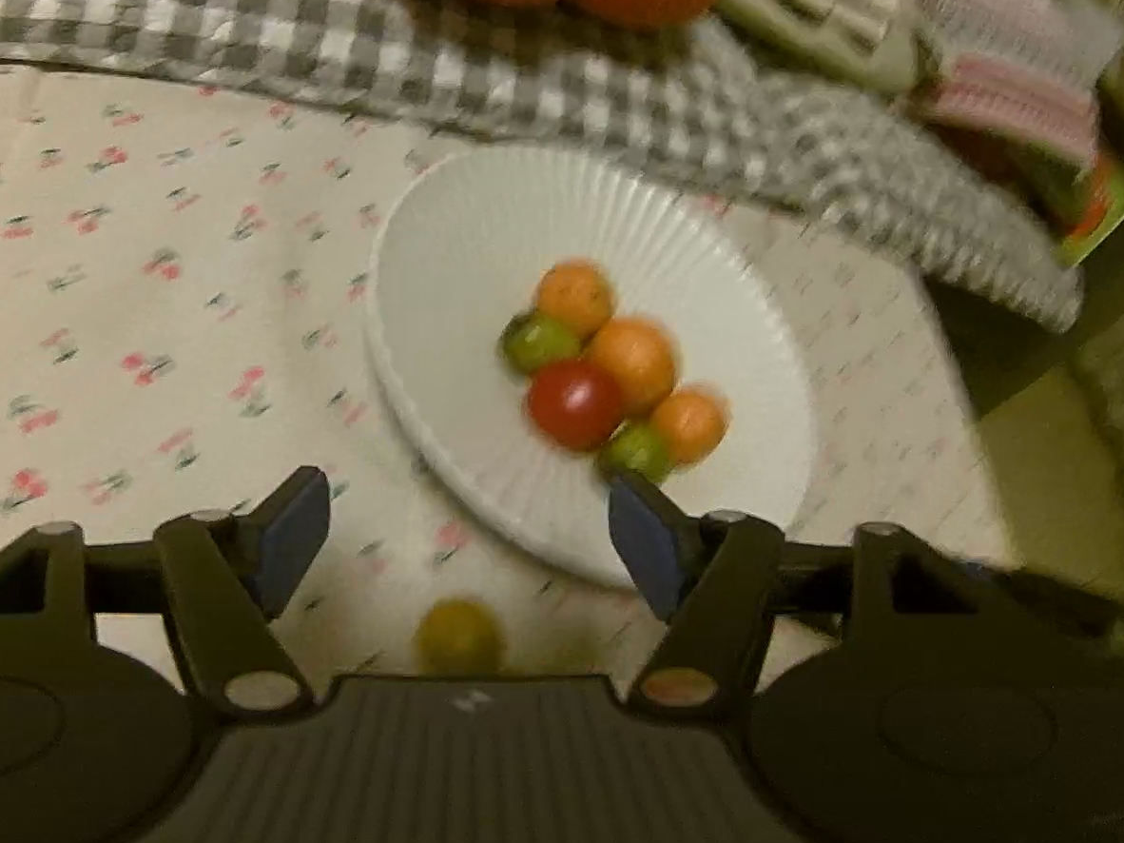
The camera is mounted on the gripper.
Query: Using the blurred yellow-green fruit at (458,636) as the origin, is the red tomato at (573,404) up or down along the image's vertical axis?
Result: up
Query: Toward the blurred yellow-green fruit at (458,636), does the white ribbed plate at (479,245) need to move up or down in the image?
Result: down
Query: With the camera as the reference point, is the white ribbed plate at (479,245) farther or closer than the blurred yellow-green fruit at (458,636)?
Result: farther
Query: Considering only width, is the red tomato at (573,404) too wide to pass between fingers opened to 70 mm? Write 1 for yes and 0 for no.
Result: 0
